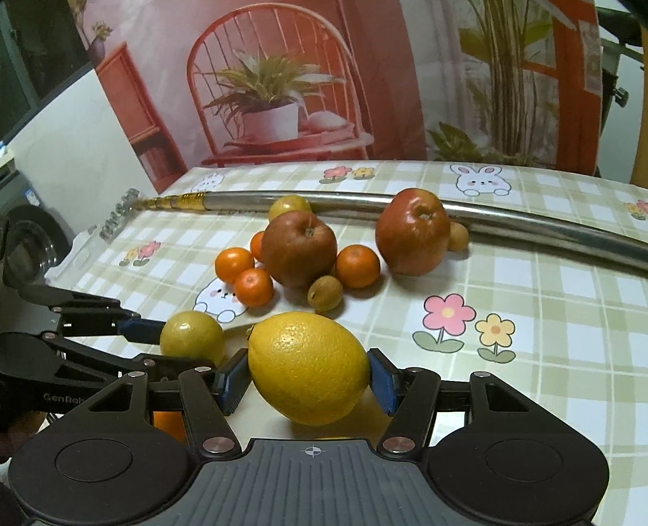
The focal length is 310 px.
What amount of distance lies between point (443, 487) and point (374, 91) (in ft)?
2.146

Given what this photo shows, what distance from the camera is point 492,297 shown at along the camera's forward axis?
228 mm

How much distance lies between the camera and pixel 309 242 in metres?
0.250

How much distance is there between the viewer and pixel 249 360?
12.8 centimetres

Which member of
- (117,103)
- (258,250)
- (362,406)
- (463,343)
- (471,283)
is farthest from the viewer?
(117,103)

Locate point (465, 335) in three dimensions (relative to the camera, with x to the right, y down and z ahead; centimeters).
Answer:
(10.8, 5.3, 21.2)

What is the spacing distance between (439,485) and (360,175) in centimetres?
42.0

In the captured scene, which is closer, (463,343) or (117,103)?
(463,343)

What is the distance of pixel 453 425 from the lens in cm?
15.5

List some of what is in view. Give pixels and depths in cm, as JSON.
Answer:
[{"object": "lemon", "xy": [308, 367], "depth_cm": 11.8}]

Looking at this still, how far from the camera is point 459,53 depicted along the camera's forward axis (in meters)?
0.437

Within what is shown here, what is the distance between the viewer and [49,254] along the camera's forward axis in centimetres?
110.7

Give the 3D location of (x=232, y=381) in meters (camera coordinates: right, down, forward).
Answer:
(-0.034, 0.044, 0.106)

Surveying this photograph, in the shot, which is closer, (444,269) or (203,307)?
(444,269)

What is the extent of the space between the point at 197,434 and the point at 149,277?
0.394 meters

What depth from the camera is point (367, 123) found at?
2.025 ft

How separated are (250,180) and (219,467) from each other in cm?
50.6

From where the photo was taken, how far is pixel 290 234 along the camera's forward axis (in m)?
0.253
